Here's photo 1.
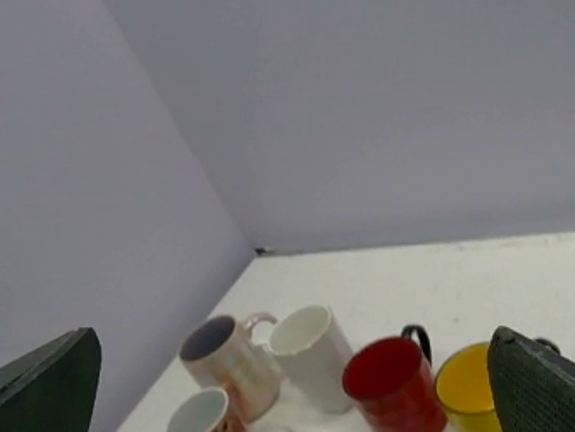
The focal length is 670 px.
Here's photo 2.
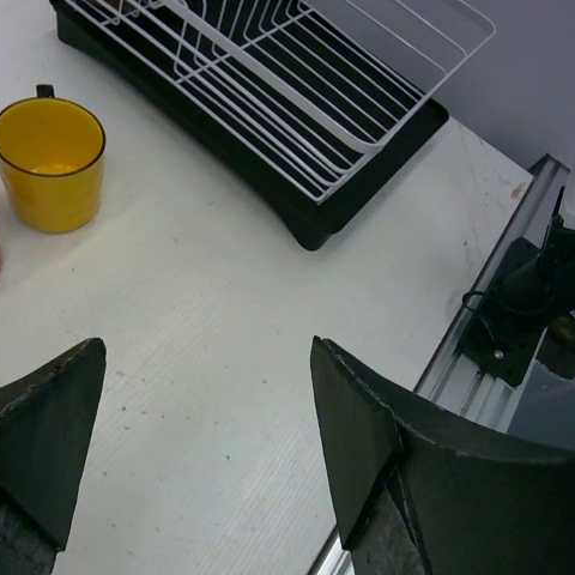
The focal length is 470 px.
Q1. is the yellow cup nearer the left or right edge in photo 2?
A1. left

